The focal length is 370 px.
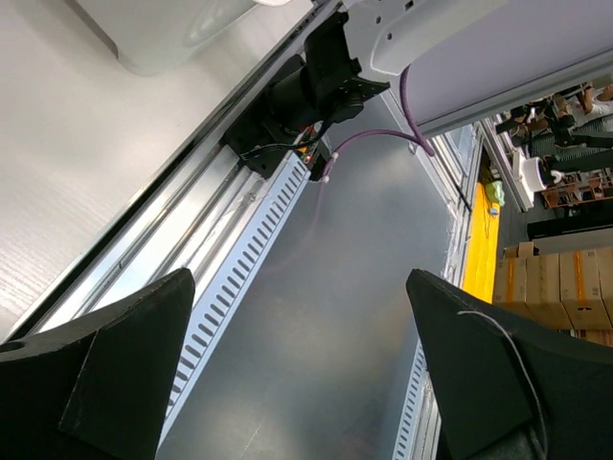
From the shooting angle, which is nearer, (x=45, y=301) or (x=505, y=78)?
(x=45, y=301)

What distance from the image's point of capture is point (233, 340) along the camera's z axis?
1.193ft

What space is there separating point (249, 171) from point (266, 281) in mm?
125

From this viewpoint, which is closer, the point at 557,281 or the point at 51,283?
the point at 51,283

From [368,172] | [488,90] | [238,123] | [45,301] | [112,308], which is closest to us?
[112,308]

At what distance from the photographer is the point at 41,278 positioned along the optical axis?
0.261 meters

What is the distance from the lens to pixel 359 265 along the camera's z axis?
1.765 ft

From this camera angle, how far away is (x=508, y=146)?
47.65 inches

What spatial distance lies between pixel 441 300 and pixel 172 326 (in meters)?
0.088

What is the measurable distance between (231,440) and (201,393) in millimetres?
56

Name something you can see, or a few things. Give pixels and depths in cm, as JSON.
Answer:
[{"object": "slotted metal track", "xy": [252, 259], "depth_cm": 40.0}]

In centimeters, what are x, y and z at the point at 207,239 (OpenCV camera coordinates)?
(-9.8, 0.5, 36.4)

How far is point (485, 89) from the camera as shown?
2.133 ft

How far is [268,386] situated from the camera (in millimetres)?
384

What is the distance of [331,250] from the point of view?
0.499 metres

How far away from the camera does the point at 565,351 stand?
70 mm

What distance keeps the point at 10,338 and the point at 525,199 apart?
4.412 feet

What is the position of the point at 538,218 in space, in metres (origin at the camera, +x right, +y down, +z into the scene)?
(3.100, -0.194, 4.972)
